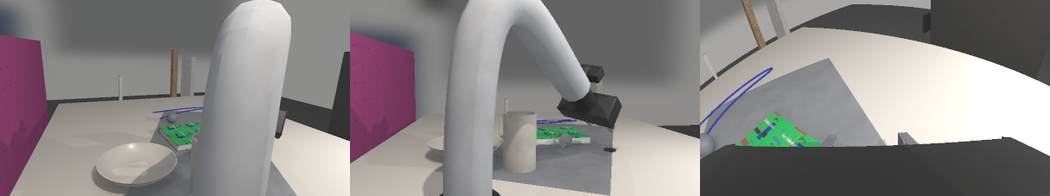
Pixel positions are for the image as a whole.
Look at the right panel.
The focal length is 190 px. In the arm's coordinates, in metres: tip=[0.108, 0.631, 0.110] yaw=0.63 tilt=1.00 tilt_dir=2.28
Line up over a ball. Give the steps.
Ball: pixel (704, 144)
Going straight down, the gripper lands at: (876, 174)
Offset right in the image ≈ -0.273 m
Offset up in the image ≈ 0.041 m
Image right, in the arm's axes = (cos(yaw), sin(yaw)) = (cos(0.63), sin(0.63)) = (0.808, 0.589)
Image up, in the arm's axes = (-sin(yaw), cos(yaw)) = (-0.589, 0.808)
Move = offset right · image right + offset up · image up = -0.273 · (0.808, 0.589) + 0.041 · (-0.589, 0.808) = (-0.245, -0.128) m
New position = tip + move = (0.108, 0.631) + (-0.245, -0.128) = (-0.137, 0.503) m
Length of the move = √((-0.245)² + (-0.128)²) = 0.276 m
Already lined up (within 0.02 m)? 0.276 ≥ 0.02, so no
